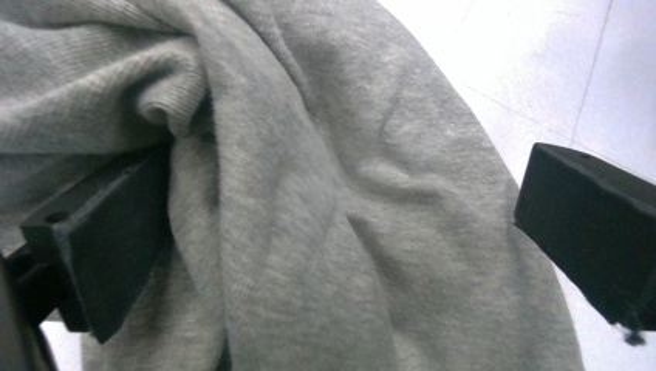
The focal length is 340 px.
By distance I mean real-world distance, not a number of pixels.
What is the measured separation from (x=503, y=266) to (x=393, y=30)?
7.8cm

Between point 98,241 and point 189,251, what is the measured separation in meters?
0.017

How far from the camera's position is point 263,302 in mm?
61

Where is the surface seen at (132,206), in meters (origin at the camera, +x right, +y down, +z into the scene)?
(-0.039, 0.004, 0.066)

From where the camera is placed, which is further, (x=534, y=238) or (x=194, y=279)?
(x=534, y=238)

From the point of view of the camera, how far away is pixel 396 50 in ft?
0.330

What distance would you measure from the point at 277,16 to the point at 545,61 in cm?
21.8

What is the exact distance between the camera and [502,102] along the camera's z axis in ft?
0.674

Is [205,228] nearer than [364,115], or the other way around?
[205,228]

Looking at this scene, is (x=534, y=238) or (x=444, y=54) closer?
(x=534, y=238)

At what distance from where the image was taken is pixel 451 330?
0.325ft

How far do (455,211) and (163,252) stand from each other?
8.1 centimetres

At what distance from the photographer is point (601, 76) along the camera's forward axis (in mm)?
225

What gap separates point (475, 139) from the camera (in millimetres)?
110

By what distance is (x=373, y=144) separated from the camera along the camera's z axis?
10.3cm

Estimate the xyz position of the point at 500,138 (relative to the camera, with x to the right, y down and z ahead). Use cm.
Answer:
(10.0, -2.8, 19.5)

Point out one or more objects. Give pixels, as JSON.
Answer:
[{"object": "cloth", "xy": [325, 192]}]

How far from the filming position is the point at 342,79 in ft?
0.307
